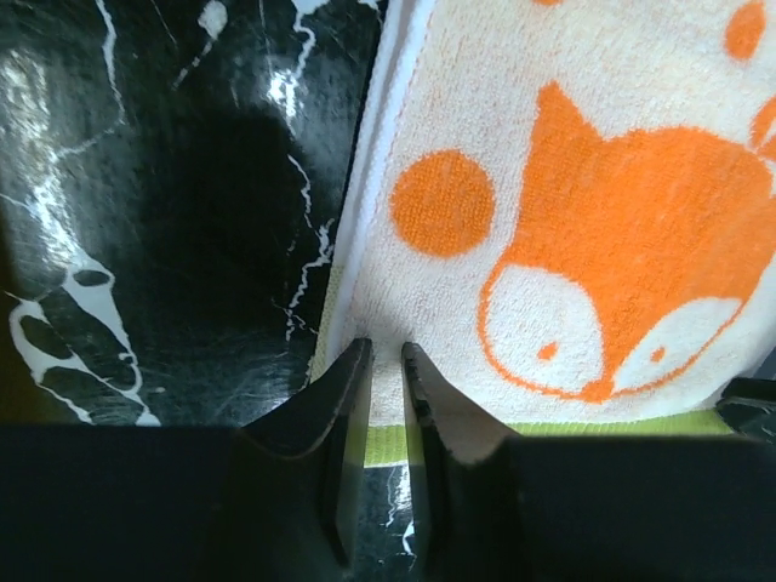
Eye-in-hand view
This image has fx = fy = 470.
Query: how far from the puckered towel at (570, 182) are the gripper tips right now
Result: The gap between the jaw tips and the puckered towel at (570, 182) is about 8 cm.
